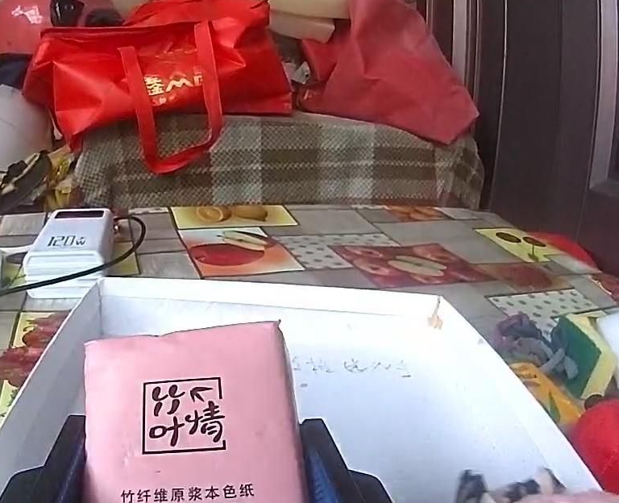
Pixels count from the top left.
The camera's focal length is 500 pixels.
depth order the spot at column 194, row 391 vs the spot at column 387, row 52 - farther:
The spot at column 387, row 52
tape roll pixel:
Not visible
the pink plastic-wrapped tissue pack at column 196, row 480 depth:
3 in
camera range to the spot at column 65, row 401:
9 in
